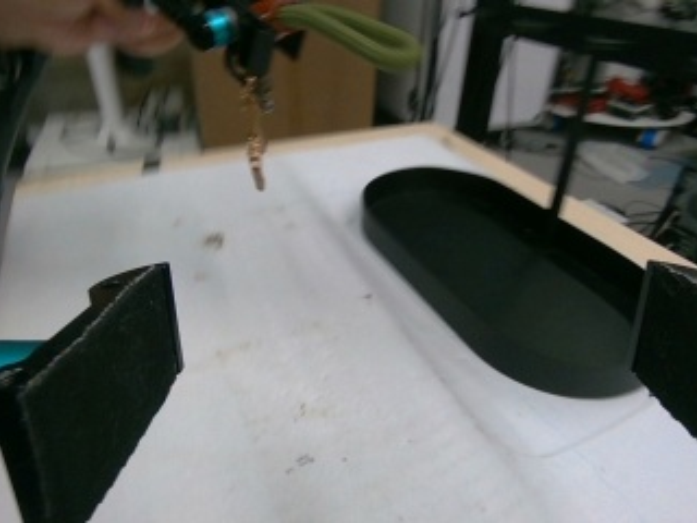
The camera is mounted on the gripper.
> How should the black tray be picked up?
Grip it by its rim
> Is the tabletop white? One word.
Yes
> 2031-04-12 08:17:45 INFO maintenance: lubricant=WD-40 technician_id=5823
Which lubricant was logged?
The logged lubricant was WD-40.
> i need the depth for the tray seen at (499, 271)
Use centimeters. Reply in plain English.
The tray seen at (499, 271) sits about 40.2 cm away.
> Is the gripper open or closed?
Wide open
